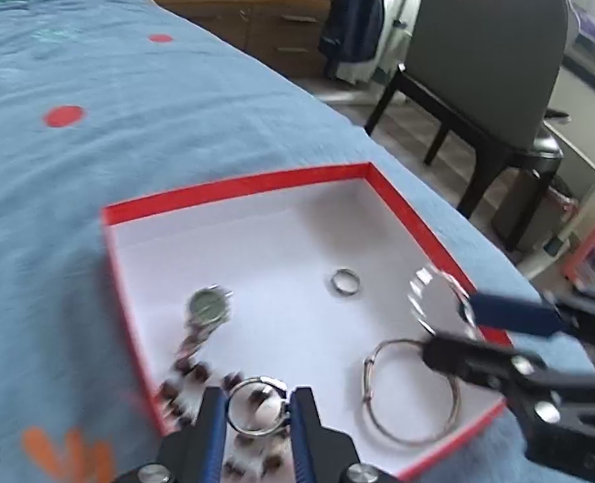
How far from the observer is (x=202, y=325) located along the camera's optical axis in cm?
20.6

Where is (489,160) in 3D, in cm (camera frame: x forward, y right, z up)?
(84.1, 44.6, 19.9)

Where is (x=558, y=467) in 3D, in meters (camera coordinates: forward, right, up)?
(0.087, 0.082, -0.064)

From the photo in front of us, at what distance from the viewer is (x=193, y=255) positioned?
0.26 m

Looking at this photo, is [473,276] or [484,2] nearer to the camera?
[473,276]

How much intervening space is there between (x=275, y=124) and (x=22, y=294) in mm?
292

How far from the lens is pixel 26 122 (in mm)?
334

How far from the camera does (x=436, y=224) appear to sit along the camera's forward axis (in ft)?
1.17

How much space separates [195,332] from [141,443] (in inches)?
2.67

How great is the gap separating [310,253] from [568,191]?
4.247 ft

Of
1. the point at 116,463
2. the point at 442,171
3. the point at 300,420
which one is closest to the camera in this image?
the point at 300,420

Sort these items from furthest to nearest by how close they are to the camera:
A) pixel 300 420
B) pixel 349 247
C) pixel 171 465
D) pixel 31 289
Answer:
pixel 349 247
pixel 31 289
pixel 300 420
pixel 171 465

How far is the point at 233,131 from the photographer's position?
37.3cm

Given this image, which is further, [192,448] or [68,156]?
[68,156]

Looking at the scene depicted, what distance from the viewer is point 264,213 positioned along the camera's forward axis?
29.6cm

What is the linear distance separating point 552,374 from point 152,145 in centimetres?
33.3

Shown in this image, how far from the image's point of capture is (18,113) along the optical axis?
1.129 ft

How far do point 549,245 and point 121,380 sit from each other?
59.01 inches

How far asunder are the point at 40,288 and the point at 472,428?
0.27m

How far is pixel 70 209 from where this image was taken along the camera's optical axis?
26.1cm

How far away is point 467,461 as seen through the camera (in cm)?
19.5

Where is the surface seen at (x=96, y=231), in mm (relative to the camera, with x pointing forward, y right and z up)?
(252, -138, 10)
